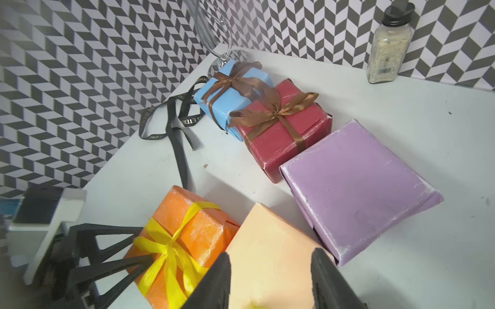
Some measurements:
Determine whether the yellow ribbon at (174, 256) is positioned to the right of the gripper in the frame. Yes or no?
No

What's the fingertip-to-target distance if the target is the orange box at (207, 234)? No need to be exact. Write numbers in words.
One hundred seventy-eight millimetres

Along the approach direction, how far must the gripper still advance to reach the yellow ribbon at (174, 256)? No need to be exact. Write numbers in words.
Ninety-five millimetres

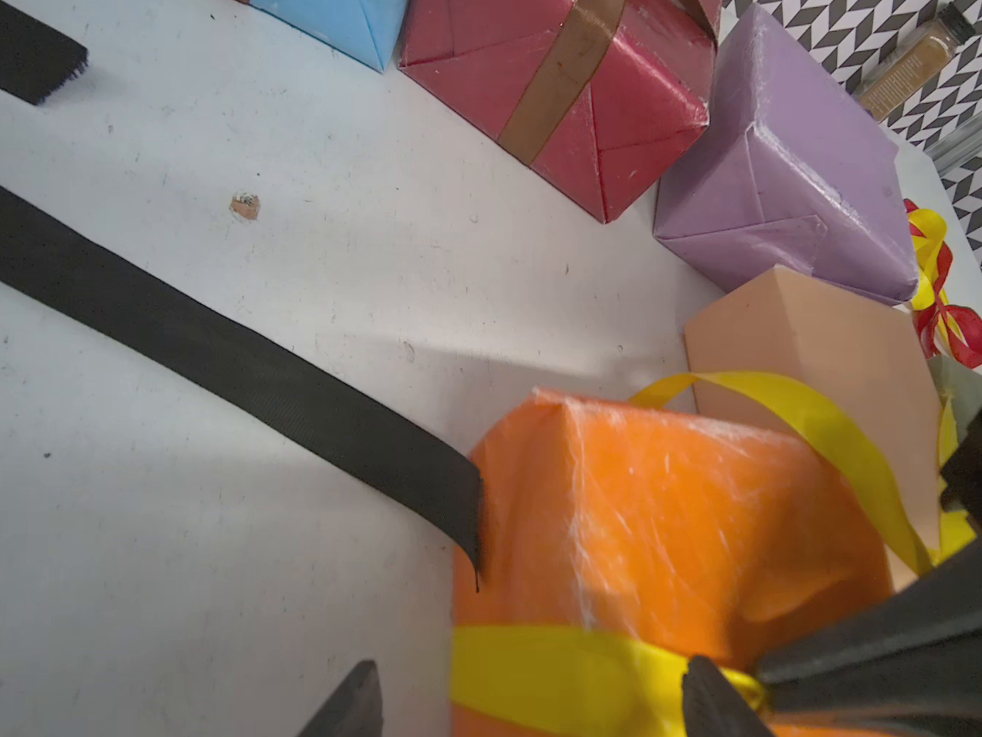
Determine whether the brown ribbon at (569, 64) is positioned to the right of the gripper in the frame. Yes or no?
Yes

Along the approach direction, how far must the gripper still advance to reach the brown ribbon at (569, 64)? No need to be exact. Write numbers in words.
One hundred ninety millimetres

